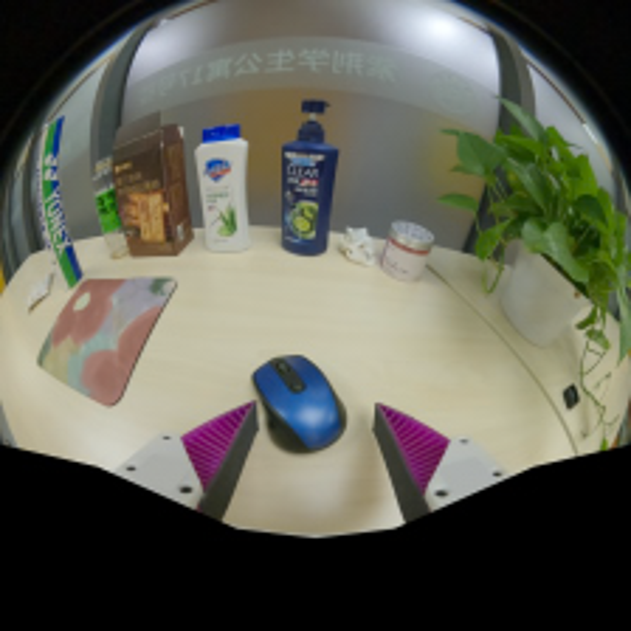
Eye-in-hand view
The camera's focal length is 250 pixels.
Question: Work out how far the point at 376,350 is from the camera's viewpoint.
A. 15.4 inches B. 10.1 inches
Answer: B

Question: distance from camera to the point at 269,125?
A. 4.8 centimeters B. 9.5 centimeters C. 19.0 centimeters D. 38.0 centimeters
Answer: D

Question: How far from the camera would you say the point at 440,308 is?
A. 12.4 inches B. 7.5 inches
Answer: A

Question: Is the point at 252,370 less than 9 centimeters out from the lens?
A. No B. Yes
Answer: A

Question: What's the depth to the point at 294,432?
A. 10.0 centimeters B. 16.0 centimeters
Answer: B

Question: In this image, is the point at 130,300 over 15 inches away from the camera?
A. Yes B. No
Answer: B

